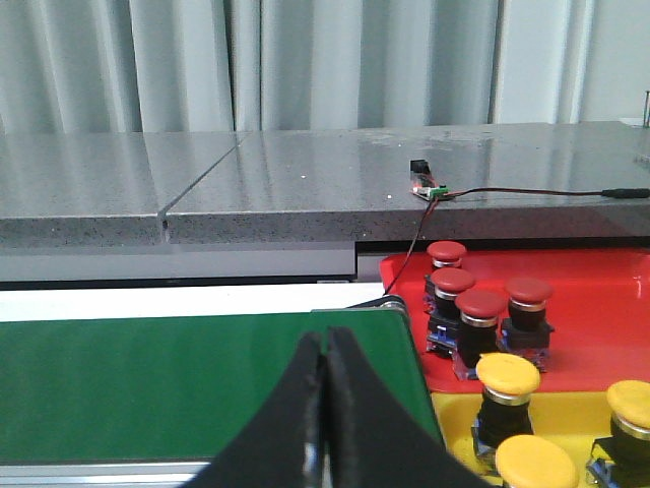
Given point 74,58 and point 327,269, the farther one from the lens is point 74,58.
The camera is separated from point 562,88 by one thousand one hundred seven millimetres.
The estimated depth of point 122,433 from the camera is two hundred eighty-six millimetres.
